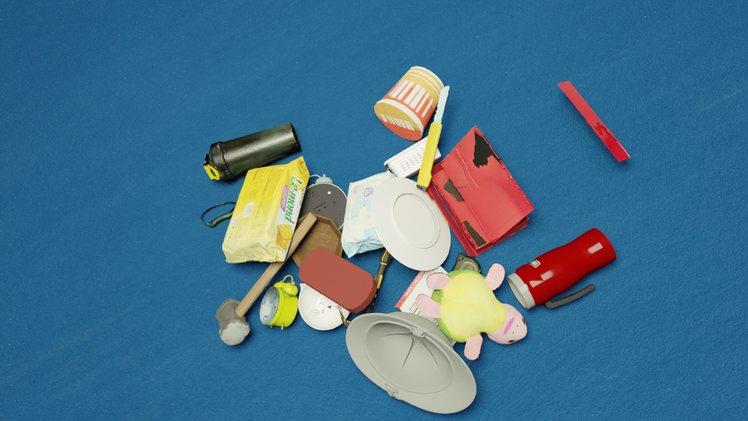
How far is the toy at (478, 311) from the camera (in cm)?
104.0
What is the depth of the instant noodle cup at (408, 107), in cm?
119.5
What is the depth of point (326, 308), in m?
1.122
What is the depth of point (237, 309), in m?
1.110
